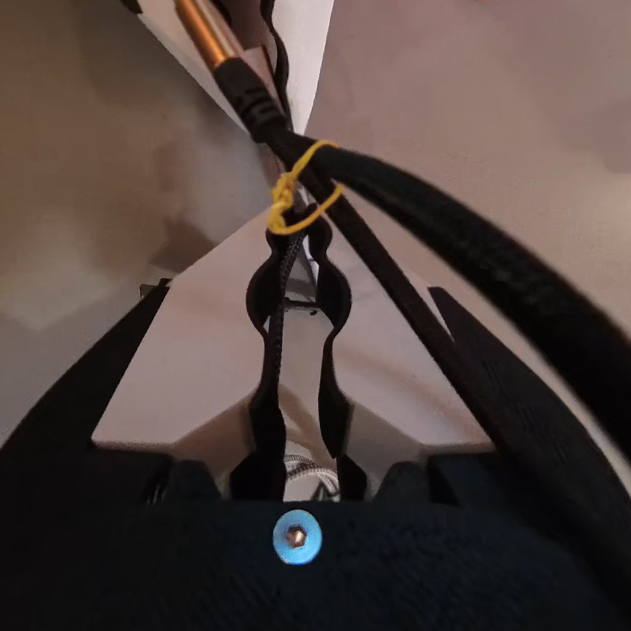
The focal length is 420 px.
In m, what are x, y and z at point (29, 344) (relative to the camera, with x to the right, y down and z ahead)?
(-0.107, 0.009, 0.156)

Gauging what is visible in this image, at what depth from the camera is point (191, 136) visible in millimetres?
163

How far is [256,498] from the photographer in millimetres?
206

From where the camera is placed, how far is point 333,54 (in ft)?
0.592

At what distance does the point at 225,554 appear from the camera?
5.4cm

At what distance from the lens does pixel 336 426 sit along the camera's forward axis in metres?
0.078

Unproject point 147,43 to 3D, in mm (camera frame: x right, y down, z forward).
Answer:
(-67, -108, 148)

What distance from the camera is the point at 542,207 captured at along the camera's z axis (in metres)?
0.254

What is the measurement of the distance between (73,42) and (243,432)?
0.517 ft

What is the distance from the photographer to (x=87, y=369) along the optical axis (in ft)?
0.255

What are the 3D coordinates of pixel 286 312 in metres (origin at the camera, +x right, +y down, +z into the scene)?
(-0.014, -0.003, 0.197)

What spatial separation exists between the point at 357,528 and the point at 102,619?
29 mm

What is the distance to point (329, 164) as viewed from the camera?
0.078m

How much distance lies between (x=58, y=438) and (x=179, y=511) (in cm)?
2.6

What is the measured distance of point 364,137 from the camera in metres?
0.196
